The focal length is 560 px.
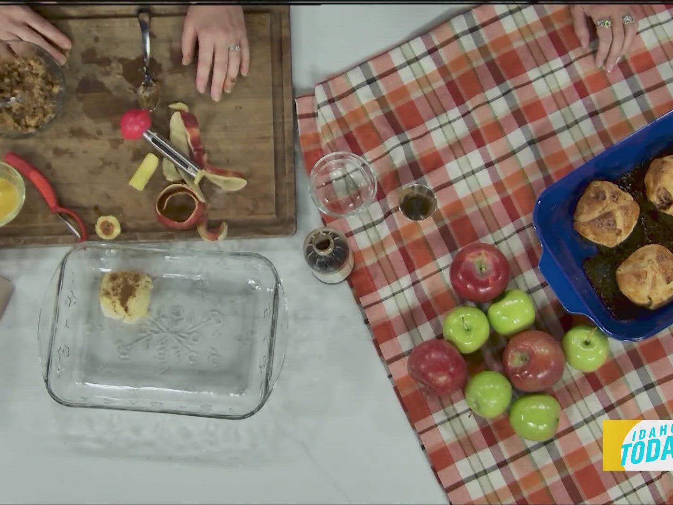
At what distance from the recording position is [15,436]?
115 cm

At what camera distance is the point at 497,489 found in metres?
1.08

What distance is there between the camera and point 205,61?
111 centimetres

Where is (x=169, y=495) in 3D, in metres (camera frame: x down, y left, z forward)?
(0.48, 0.33, 1.13)

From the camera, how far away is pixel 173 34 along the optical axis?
1156 mm

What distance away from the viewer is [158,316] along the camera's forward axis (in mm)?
1164

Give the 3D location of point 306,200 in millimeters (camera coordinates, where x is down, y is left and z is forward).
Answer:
(-106, 61, 1154)

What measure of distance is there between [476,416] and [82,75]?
1.04m

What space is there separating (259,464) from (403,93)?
2.64 feet

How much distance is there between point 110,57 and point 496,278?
2.89 ft

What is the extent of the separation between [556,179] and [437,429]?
0.55 meters

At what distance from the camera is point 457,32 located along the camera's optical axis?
1.16 m

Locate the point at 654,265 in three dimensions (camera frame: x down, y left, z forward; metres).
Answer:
(0.02, -0.59, 1.02)

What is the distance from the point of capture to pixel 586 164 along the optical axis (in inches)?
40.6

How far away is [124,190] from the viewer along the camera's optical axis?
1.13 metres

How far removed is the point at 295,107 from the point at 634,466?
3.17ft

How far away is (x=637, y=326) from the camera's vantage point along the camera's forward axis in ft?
3.37

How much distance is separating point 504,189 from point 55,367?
3.18ft
